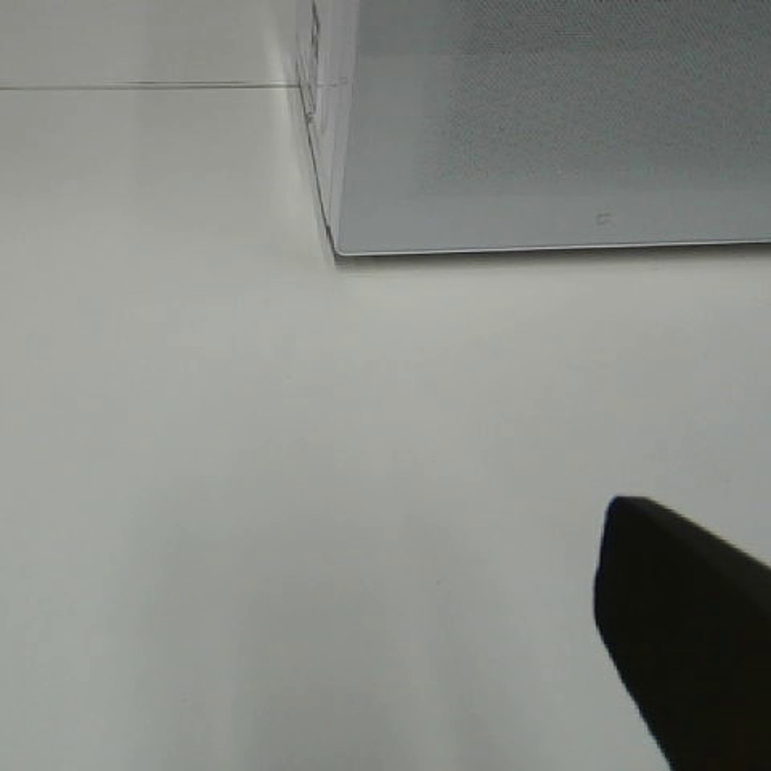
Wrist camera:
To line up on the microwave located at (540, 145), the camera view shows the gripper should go up.
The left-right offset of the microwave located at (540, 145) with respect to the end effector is 12.8 centimeters to the right.
